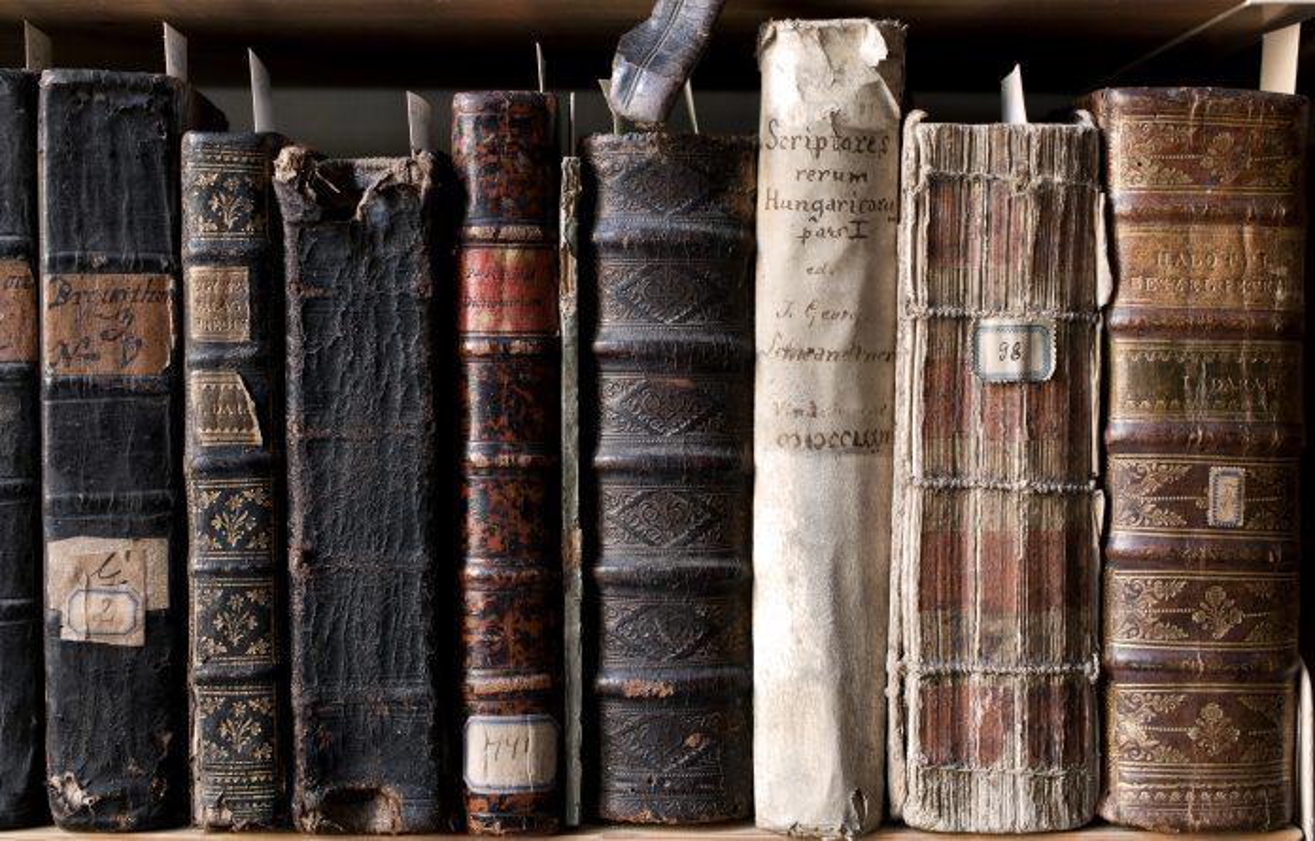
depth at the leather-bound book located at (822, 422): 58.1 centimeters
range to the brown leather book located at (1200, 452): 57.7 centimeters
measured depth of the black leather book located at (112, 445): 57.7 centimeters
sensor-to-spot at pixel (155, 456) distance: 58.0 centimeters
